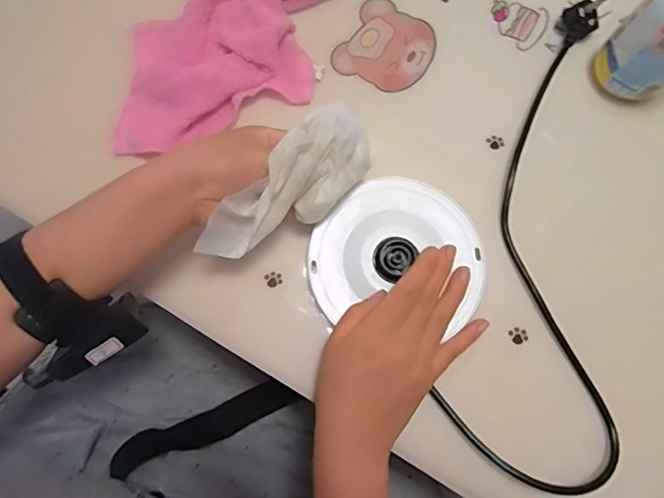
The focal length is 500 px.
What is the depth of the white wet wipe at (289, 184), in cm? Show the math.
Opposite edges: (206, 256), (350, 111)
Physical size: about 15.4 cm
Size in pixels = sqrt((350 - 206)^2 + (256 - 111)^2) = 204 px
Distance from the camera = focal length * physical size / size in pixels = 500 * 15.4 / 204 = 37.7 cm
